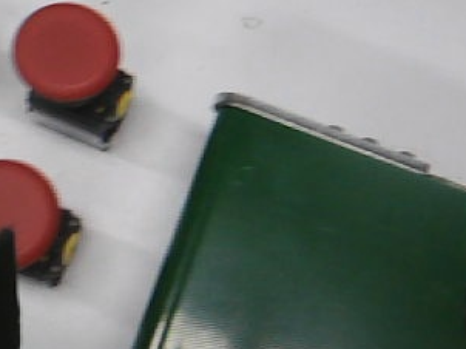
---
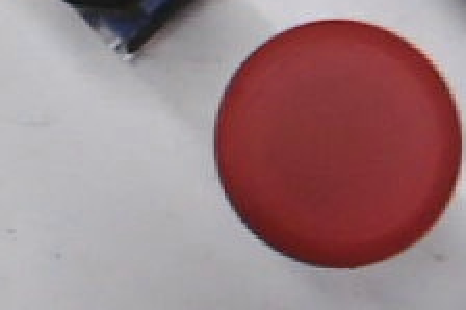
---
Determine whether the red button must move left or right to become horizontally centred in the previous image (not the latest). Right.
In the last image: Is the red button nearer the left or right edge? Right.
